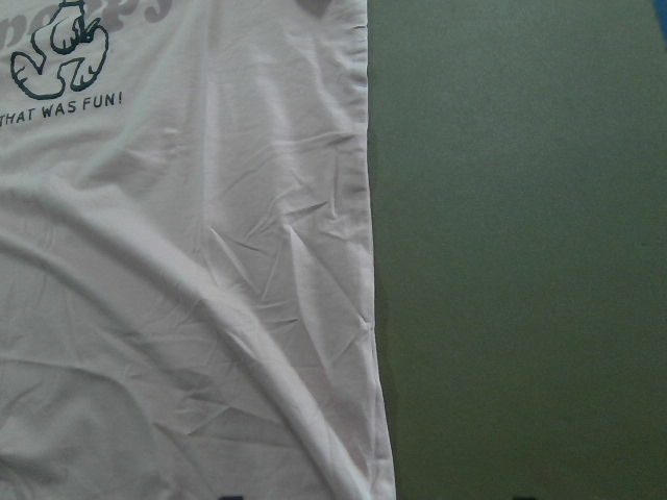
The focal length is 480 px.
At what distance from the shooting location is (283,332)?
0.282m

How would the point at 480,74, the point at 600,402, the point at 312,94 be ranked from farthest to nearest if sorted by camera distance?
the point at 312,94
the point at 480,74
the point at 600,402

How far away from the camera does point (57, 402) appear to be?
0.994 feet

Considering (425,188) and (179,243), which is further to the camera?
(179,243)

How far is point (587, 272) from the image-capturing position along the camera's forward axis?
0.252 metres

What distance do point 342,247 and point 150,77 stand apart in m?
0.196

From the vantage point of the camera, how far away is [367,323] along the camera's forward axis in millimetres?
269

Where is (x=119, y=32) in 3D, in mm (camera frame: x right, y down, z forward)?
(-165, -165, 368)

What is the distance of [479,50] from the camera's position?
0.976ft

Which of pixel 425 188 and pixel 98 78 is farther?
pixel 98 78

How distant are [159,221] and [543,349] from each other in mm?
244

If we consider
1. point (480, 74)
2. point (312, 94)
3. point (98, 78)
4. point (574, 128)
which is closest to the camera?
point (574, 128)

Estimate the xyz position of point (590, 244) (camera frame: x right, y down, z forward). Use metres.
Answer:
(0.135, -0.002, 0.255)

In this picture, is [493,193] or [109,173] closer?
[493,193]

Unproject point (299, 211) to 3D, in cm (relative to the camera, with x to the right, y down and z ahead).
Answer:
(-2.2, -2.3, 29.8)

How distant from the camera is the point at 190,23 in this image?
35.3 centimetres

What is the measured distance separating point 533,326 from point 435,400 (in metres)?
0.064

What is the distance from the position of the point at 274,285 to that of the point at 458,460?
13.8 centimetres

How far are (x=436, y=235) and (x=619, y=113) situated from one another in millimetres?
122

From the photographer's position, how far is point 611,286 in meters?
0.248

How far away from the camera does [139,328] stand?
302mm

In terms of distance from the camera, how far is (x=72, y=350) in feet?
1.017

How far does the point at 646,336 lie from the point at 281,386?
0.190 meters
